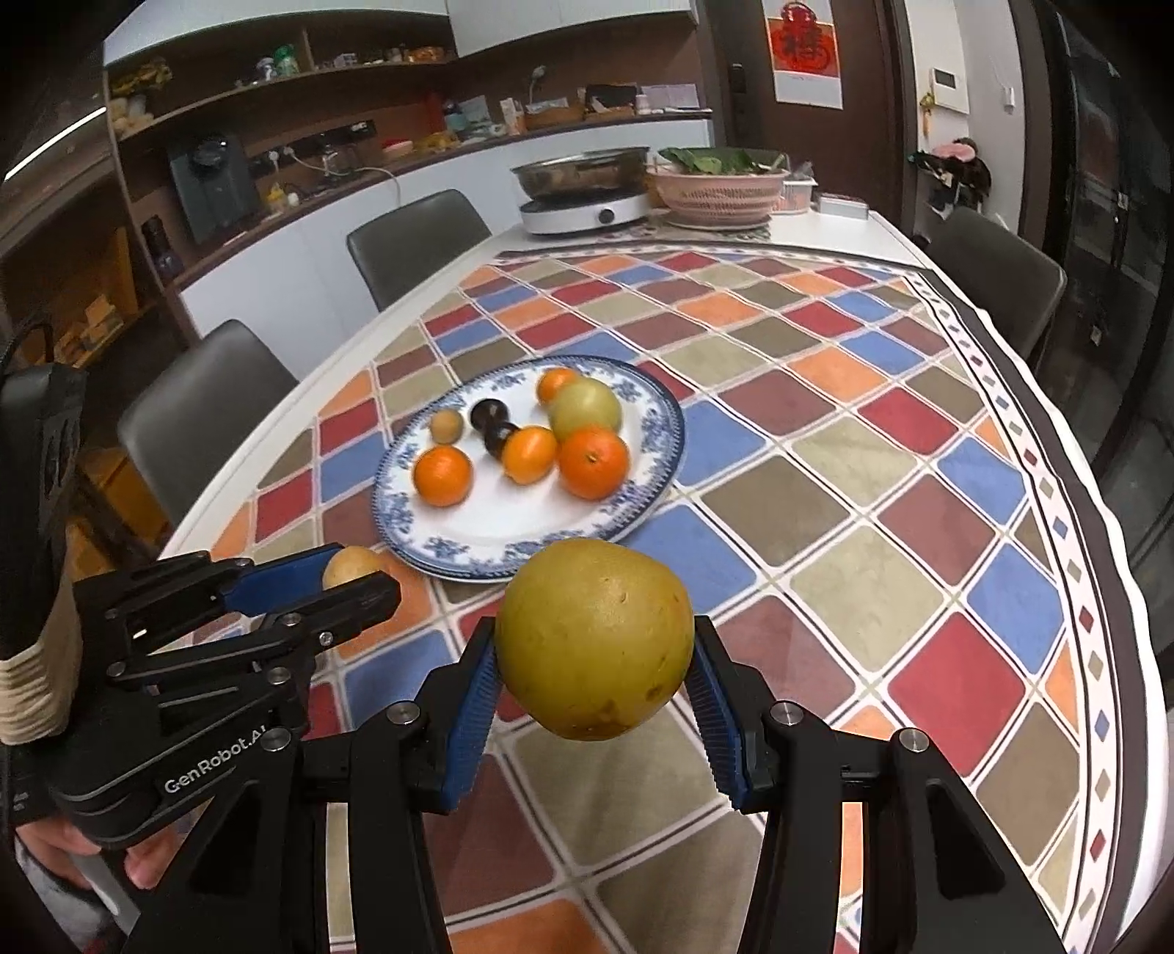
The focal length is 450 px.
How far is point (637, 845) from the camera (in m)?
0.142
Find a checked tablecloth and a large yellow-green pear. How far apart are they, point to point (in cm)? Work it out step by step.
Checked tablecloth: at (881, 514), depth ≈ 22.6 cm
Large yellow-green pear: at (595, 639), depth ≈ 9.2 cm
Gap in the image plane ≈ 16.9 cm
Depth gap = 22.6 − 9.2 = 13.4 cm
Distance = √(gap in the image plane² + depth gap²) = √(16.9² + 13.4²) = 21.6 cm
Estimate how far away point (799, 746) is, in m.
0.066
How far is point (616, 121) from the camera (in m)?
1.344
